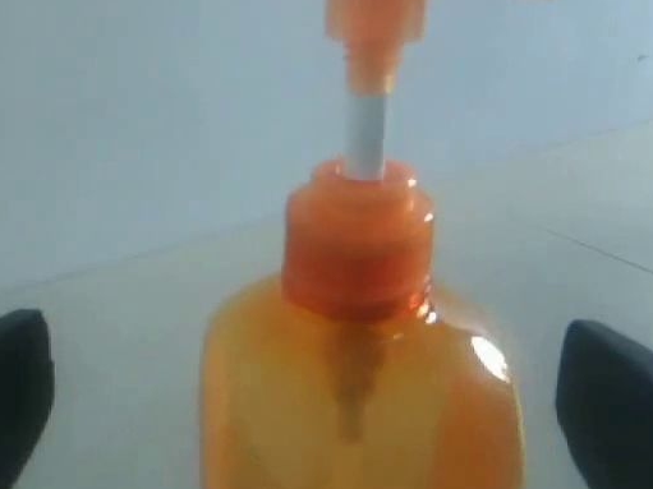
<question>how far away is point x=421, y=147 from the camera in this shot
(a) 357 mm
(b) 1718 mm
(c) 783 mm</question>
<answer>c</answer>
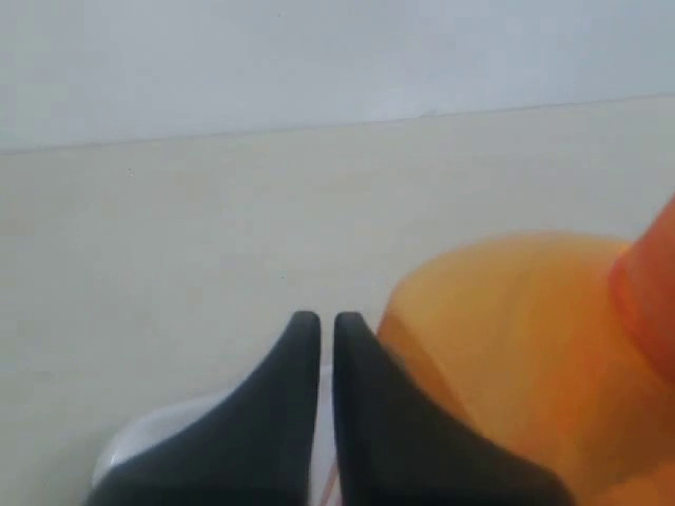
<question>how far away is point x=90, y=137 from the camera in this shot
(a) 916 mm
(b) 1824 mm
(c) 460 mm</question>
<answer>c</answer>
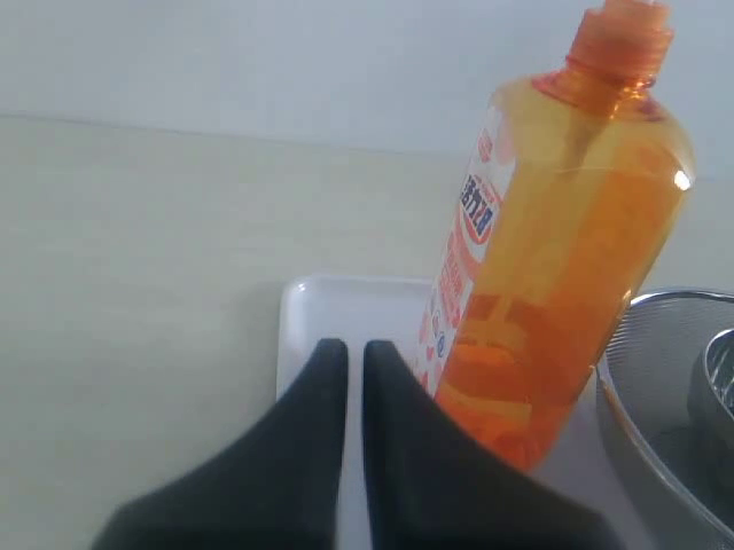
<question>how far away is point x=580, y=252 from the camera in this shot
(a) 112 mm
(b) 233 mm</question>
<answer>b</answer>
